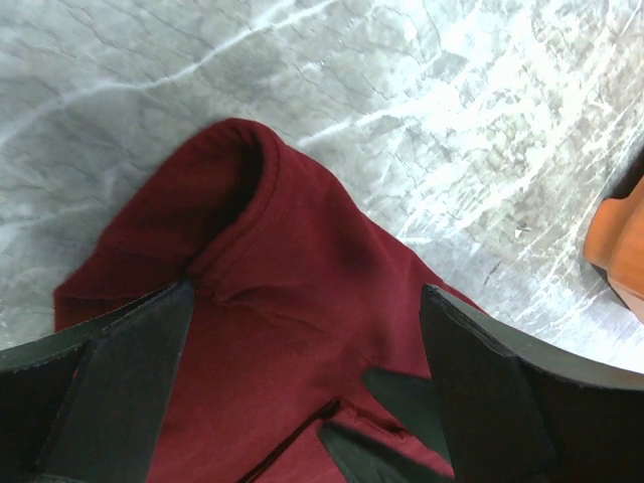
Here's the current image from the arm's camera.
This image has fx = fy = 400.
With a tolerance of 0.54 inches, is the gripper pointed at the cloth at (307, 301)?
No.
